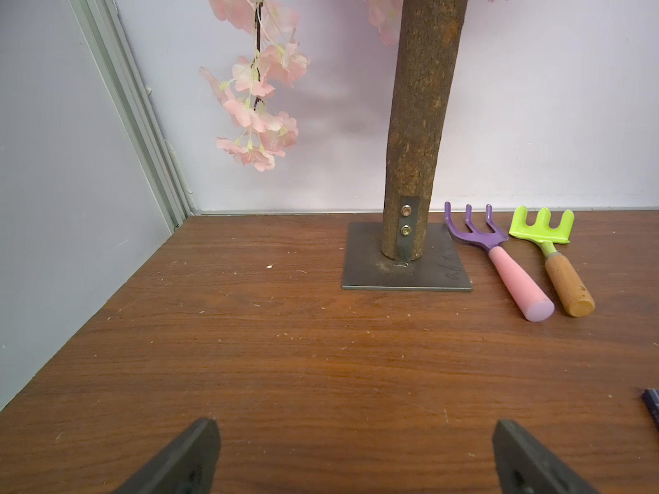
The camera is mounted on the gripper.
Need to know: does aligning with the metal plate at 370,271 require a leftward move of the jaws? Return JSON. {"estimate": false}
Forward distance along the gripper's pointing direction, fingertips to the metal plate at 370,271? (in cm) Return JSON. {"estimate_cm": 22.3}
